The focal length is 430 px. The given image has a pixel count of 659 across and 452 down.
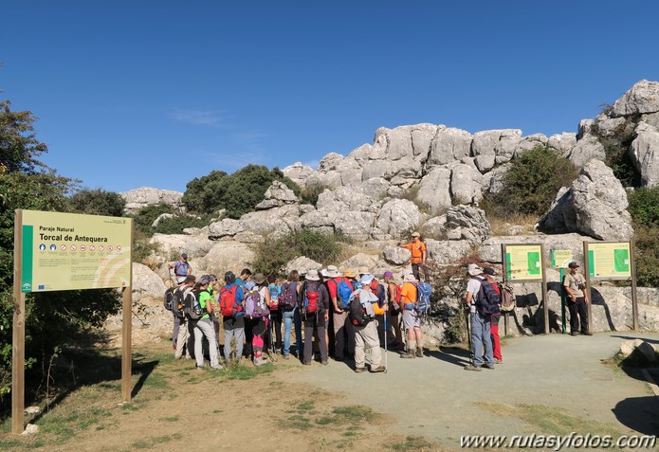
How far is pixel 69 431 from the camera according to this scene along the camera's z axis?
5523 mm

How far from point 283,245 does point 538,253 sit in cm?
1262

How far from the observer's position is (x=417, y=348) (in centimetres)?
931

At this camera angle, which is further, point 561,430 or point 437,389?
point 437,389

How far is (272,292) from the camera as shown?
10.0m

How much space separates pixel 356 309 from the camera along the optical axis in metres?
7.97

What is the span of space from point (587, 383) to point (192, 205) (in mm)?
39467

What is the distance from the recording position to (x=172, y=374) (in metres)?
8.40

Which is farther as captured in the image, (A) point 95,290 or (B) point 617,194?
(B) point 617,194

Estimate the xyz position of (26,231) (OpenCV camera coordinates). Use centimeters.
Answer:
(-396, 7, 555)

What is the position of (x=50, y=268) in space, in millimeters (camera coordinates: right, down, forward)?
(-3789, 580, 5785)

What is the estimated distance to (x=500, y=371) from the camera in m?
7.91

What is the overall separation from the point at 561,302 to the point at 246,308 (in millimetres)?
8365

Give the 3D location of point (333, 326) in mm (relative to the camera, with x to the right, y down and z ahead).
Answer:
(85, 2279, 9656)

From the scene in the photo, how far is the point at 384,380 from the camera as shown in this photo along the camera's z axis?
754 centimetres

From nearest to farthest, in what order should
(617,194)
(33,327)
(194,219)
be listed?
(33,327) < (617,194) < (194,219)

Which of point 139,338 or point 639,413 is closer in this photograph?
point 639,413

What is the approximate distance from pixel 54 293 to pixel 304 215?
66.7 feet

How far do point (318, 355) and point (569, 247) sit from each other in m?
12.8

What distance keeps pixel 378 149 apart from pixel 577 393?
38.2 meters

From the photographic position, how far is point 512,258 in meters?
11.7

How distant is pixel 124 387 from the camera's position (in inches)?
266

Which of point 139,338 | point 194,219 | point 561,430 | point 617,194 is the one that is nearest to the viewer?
point 561,430
